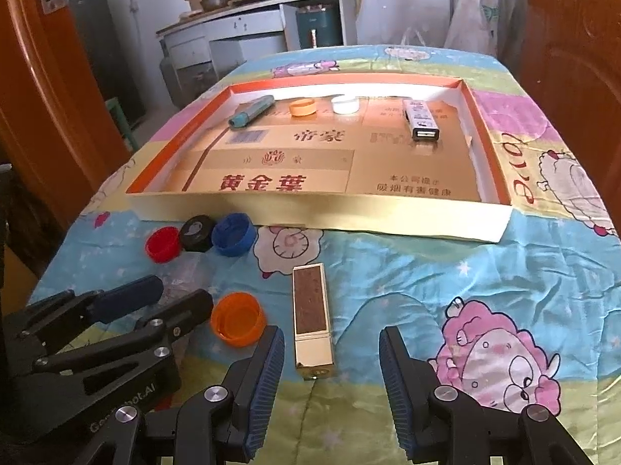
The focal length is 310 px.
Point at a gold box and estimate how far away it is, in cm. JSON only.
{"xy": [312, 322], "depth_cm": 14.9}
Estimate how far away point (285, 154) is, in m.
0.265
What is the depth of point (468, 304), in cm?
16.1
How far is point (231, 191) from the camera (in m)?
0.197
